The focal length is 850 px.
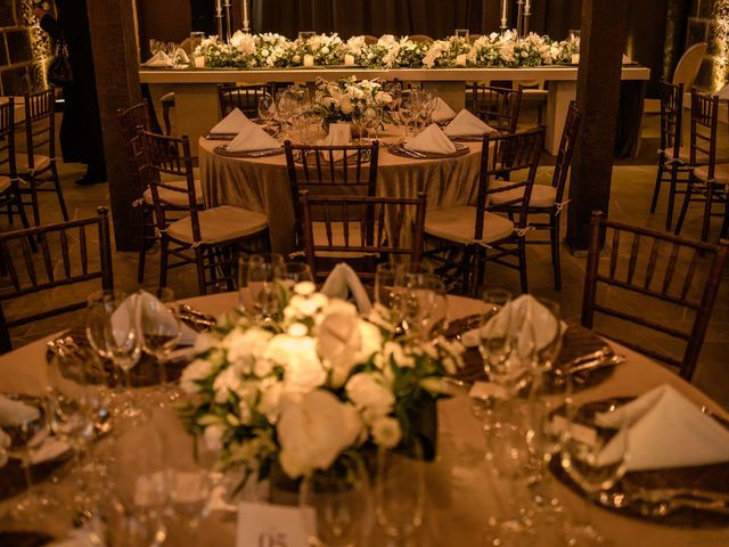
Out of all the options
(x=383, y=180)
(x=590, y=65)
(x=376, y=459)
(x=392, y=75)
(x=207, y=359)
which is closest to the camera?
(x=376, y=459)

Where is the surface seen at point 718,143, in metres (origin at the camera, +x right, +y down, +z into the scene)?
(3.47, -1.28, 8.37)

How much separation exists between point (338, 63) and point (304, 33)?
0.49 metres

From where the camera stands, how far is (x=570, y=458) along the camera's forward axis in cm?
140

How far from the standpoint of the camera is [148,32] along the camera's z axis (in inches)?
451

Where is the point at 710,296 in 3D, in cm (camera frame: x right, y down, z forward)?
(89, 6, 220)

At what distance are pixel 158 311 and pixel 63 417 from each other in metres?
0.43

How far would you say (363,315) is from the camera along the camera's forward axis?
1879mm

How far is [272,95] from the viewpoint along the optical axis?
18.1ft

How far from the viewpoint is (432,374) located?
4.59ft

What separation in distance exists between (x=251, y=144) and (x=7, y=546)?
3133 millimetres

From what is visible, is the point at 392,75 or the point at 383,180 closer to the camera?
the point at 383,180

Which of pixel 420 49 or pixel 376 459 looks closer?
pixel 376 459

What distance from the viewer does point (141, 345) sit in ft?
5.87

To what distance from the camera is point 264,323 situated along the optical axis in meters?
1.68

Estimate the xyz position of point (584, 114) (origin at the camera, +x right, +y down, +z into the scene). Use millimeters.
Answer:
(1292, -932, 5008)

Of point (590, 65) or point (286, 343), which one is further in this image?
point (590, 65)

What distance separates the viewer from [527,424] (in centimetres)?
144

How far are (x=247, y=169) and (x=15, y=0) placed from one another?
585cm

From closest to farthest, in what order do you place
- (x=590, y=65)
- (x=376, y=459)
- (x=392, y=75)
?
(x=376, y=459) → (x=590, y=65) → (x=392, y=75)

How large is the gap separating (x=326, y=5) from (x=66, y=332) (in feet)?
32.9

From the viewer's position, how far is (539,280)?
4852 millimetres

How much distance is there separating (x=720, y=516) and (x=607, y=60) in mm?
3941
